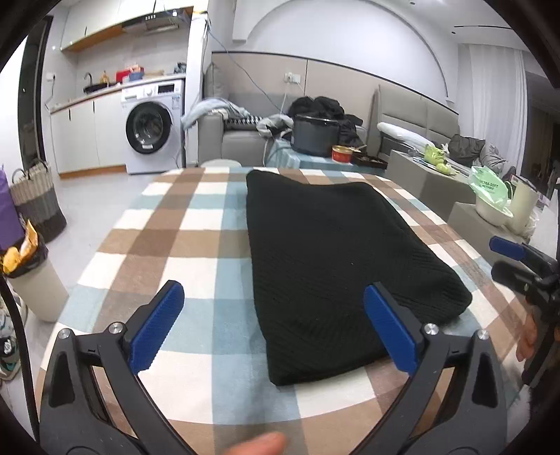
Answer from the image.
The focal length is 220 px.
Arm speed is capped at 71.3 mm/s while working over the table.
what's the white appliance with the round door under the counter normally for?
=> It's used for washing clothes.
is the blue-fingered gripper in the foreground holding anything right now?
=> Nothing, the fingers are open
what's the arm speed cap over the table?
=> 71.3 mm/s
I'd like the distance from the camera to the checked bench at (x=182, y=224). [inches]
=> 13.0
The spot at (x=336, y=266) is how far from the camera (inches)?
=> 9.9
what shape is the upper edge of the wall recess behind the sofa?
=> It's a curved arch.
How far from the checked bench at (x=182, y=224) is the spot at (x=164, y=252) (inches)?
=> 2.9
